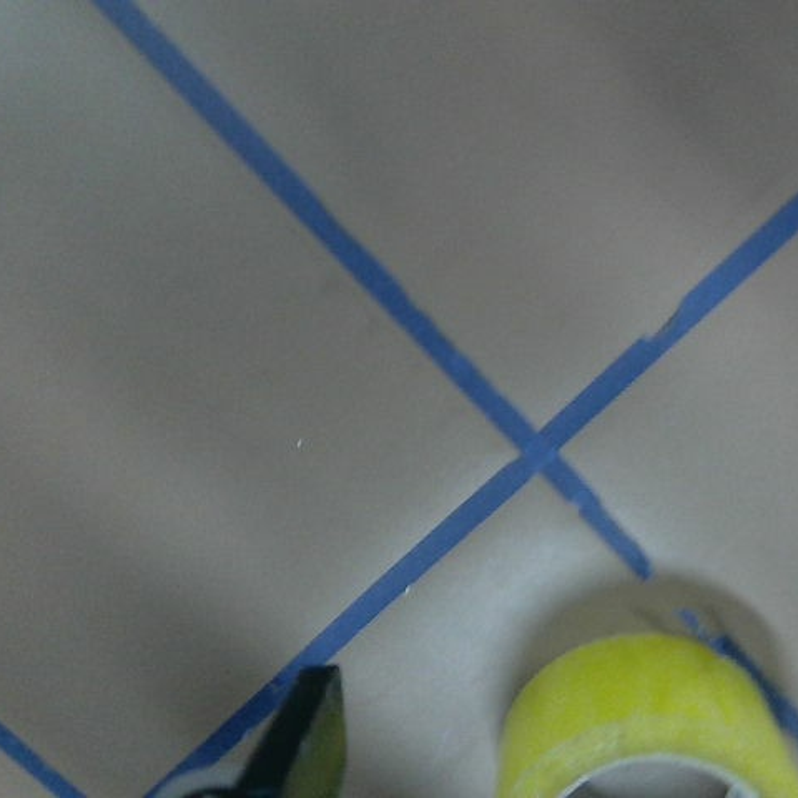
[INFO] the tape left/right of gripper: right
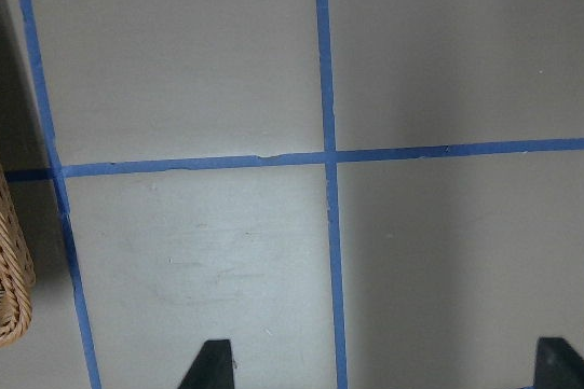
[INFO] the basket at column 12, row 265 left/right of gripper: left
